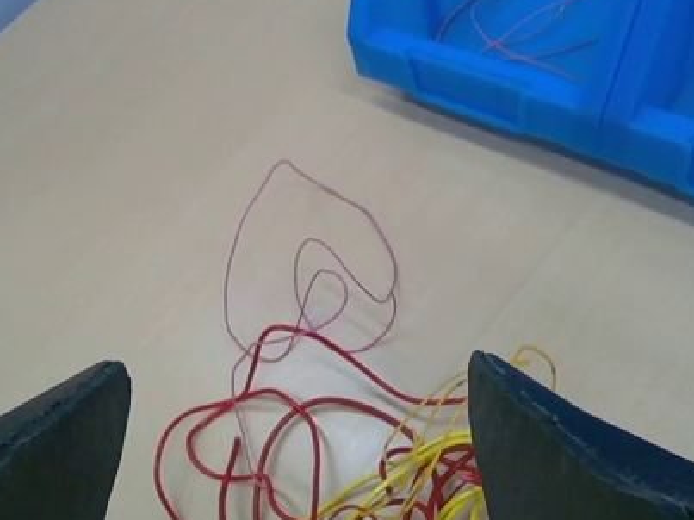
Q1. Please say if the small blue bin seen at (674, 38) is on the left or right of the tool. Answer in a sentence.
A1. The lateral correction needed for the small blue bin seen at (674, 38) is to the right.

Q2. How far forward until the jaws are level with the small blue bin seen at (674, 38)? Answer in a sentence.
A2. The approach depth from the fingertips to the small blue bin seen at (674, 38) is about 20.3 centimetres.

